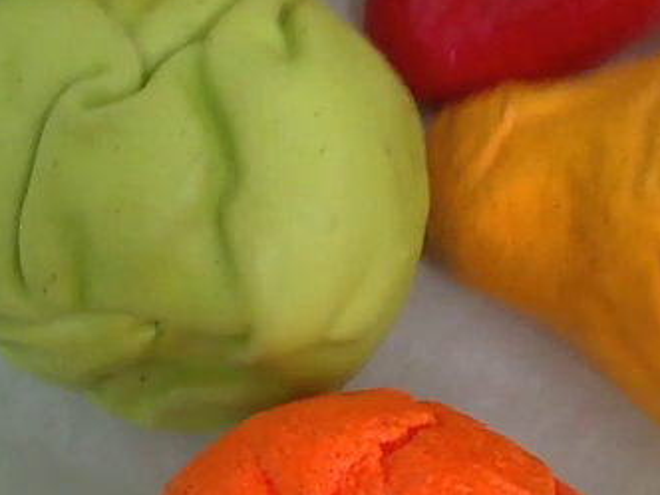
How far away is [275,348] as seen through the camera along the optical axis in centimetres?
9.9

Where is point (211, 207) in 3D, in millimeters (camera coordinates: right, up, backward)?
(-14, 5, -94)

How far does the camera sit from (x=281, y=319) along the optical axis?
96 millimetres

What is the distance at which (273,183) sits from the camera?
0.095 meters

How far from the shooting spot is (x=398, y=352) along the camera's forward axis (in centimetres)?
14.0

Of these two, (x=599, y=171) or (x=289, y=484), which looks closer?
(x=289, y=484)

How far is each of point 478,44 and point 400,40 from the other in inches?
0.59

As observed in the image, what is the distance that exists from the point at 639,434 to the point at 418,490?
0.084 metres

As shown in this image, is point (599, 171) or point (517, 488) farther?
point (599, 171)

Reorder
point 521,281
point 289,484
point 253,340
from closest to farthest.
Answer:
point 289,484 < point 253,340 < point 521,281

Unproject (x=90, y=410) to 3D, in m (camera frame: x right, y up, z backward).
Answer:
(-0.040, -0.027, -0.130)

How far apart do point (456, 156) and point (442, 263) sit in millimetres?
27

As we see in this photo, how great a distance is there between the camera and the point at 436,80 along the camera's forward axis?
5.66 inches

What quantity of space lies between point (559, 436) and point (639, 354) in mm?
38

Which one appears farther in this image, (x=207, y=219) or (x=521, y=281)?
(x=521, y=281)

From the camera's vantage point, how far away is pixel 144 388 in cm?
11.1

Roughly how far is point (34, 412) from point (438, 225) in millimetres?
73

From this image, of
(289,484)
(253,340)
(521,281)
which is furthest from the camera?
(521,281)

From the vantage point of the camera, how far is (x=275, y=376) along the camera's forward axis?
0.107 m

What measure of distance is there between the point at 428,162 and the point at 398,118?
2.1 centimetres

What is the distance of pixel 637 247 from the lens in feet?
0.336

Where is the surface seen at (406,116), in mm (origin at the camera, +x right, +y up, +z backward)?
(11, 19, -117)

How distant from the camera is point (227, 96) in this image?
97 mm
